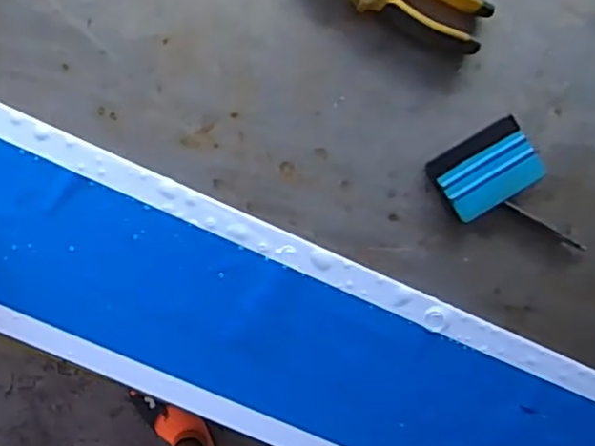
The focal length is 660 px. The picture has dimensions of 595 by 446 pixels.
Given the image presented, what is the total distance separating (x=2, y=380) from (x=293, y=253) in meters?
0.95

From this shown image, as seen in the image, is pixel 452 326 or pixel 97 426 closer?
pixel 452 326

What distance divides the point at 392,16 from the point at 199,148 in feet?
0.71

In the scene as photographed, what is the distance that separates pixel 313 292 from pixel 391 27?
261 millimetres

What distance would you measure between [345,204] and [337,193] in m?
0.01

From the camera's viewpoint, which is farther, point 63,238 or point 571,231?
point 571,231

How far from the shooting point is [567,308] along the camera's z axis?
696 mm

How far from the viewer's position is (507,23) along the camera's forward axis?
702mm

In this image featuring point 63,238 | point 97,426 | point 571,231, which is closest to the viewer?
point 63,238

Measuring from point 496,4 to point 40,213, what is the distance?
1.585 feet

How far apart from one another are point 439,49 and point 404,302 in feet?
0.81

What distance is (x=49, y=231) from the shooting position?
0.62m

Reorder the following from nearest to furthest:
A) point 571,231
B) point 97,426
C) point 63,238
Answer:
point 63,238, point 571,231, point 97,426

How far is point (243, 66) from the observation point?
65.7 centimetres

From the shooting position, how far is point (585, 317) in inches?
27.48

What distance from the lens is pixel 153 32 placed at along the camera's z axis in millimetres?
645

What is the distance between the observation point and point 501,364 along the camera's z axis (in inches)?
26.83

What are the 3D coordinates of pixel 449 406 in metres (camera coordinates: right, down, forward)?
(0.154, 0.190, 0.675)

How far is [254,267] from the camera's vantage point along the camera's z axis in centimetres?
64.6

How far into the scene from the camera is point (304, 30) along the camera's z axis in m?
0.67

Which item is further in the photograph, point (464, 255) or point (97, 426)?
point (97, 426)

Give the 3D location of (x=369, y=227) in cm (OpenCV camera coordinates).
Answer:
(6.9, 0.7, 67.4)

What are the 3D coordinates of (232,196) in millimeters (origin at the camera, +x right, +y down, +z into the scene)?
(-66, -23, 650)
